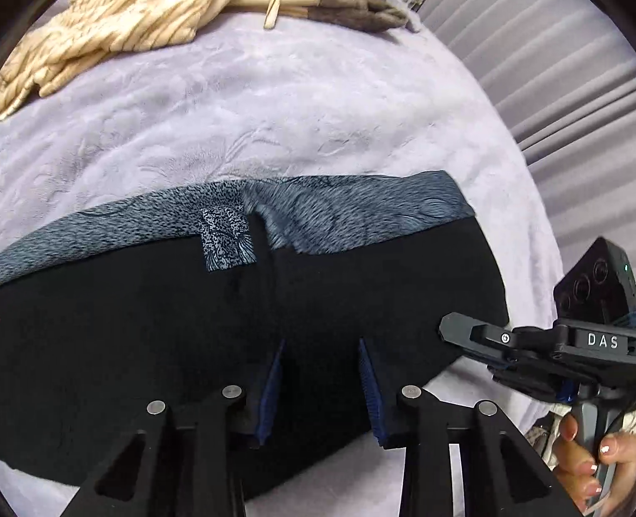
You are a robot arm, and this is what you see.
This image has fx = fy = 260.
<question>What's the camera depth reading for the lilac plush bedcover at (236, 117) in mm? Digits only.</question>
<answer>207</answer>
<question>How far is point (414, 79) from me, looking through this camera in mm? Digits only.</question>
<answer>334</answer>
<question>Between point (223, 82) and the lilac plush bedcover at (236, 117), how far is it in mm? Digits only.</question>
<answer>63</answer>
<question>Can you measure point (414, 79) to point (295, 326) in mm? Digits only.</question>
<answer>426</answer>
